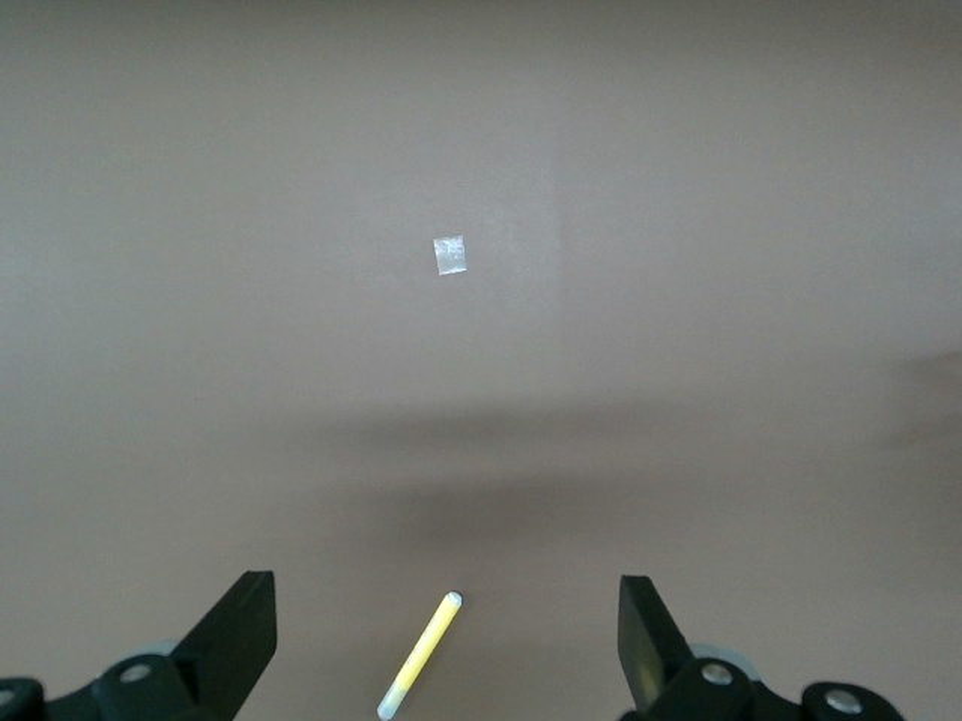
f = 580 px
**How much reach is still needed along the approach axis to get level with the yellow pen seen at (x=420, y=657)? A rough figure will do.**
approximately 33 centimetres

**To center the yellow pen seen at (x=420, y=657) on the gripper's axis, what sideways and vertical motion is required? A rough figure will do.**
left by 5 centimetres, then down by 23 centimetres

